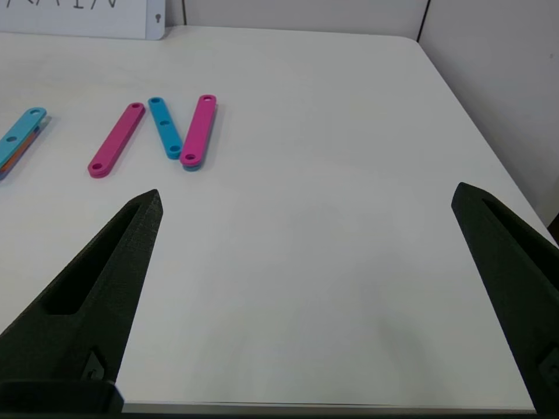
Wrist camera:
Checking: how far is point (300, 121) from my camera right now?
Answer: ~42.8cm
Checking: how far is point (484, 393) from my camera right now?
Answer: ~21.2cm
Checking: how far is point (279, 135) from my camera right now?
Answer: ~40.5cm
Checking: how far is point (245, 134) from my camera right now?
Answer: ~40.3cm
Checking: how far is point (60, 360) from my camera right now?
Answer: ~6.8cm
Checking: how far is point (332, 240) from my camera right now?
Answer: ~29.7cm
